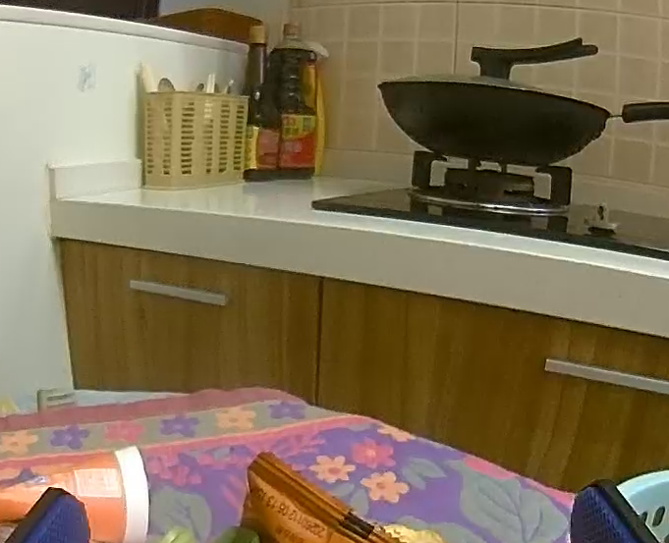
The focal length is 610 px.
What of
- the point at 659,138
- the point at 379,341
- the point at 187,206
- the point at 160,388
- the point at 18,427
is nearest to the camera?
the point at 18,427

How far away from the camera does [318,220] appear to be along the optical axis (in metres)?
0.591

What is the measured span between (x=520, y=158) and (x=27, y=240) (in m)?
0.635

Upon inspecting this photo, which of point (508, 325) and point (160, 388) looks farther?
point (160, 388)

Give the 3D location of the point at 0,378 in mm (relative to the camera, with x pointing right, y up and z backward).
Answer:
(-428, -130, -681)

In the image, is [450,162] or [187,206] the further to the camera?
[450,162]

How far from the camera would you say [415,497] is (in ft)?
1.038

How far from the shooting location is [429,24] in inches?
41.61

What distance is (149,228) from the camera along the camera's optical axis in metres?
0.666

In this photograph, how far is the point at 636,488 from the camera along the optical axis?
407 mm

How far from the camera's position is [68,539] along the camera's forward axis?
9.4cm

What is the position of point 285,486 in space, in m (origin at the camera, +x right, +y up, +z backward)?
(-0.013, -0.056, -0.151)

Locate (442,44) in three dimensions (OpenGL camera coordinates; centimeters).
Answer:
(19.9, 42.3, -105.4)

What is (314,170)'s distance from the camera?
1.130 meters

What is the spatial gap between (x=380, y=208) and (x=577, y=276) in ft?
0.779

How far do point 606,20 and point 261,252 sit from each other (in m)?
0.757

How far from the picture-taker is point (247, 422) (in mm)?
394

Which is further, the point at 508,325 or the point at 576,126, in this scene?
the point at 576,126

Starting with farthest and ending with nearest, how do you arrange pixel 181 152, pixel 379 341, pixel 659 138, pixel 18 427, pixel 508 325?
pixel 659 138
pixel 181 152
pixel 379 341
pixel 508 325
pixel 18 427

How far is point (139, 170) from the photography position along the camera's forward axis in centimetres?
86.1

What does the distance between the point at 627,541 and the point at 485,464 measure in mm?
283

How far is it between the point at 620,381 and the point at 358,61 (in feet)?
2.797

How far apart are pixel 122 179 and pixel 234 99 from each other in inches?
8.69
